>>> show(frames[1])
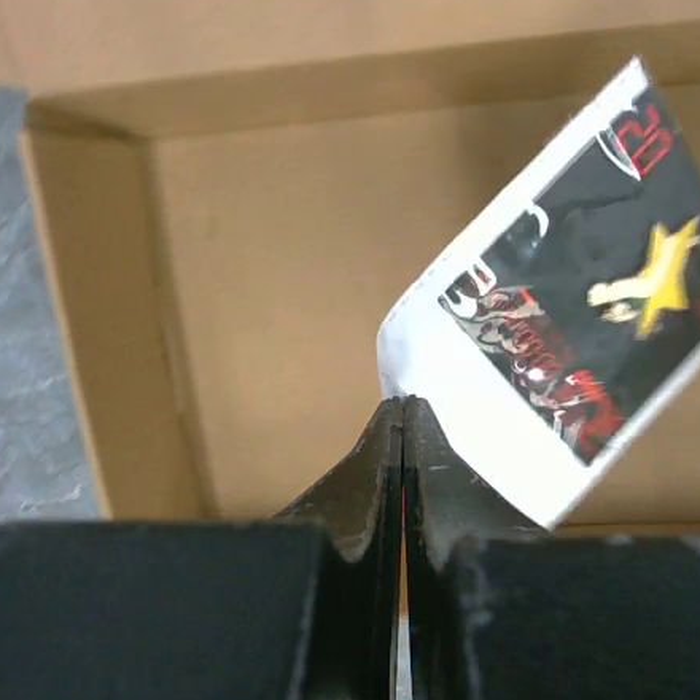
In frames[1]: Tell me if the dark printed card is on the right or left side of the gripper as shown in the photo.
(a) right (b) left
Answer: (a)
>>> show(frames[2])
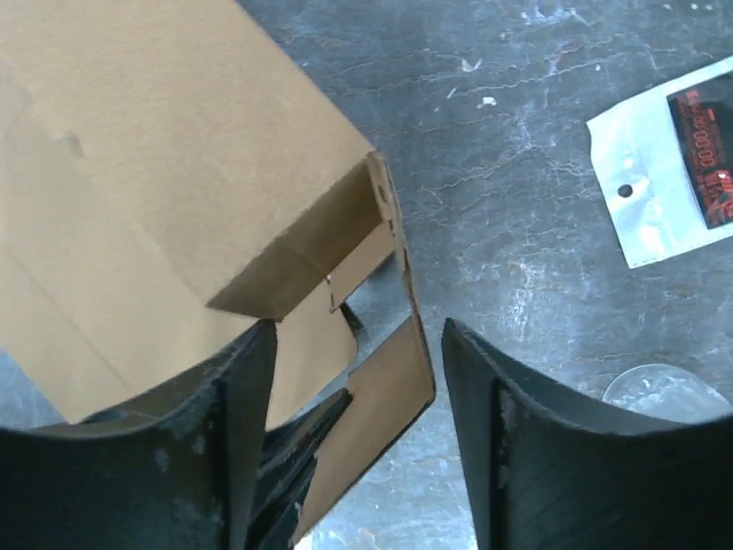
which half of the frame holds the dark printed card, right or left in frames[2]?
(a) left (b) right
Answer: (b)
